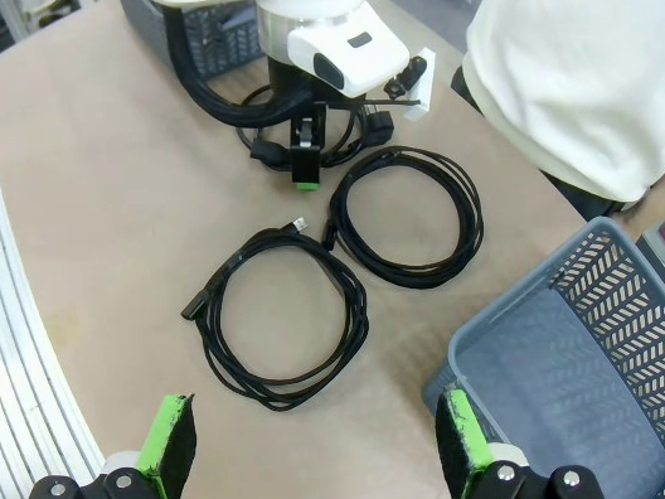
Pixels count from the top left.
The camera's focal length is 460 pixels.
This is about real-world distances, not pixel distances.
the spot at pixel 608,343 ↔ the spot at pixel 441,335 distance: 19.2 centimeters.
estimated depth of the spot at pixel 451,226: 49.9 centimeters.
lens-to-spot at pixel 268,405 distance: 39.0 centimeters.
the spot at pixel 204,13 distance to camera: 49.1 centimeters.
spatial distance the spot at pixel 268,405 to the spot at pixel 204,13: 45.1 centimeters.
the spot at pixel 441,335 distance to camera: 43.9 centimeters.
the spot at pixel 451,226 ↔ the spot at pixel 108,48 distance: 58.9 centimeters.
